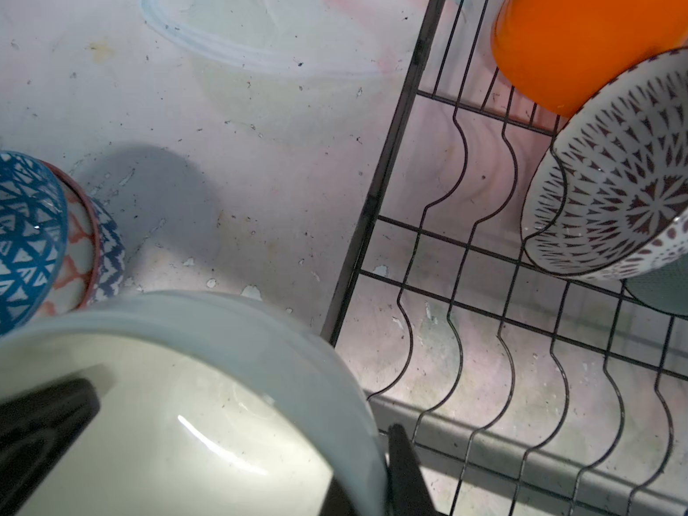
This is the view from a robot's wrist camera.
From the lens, the spot at pixel (488, 212) is about 0.216 m away.
From the lens, the red-rimmed bowl at (80, 259) is about 0.177 m away.
From the lens, the spot at pixel (461, 237) is about 0.217 m away.
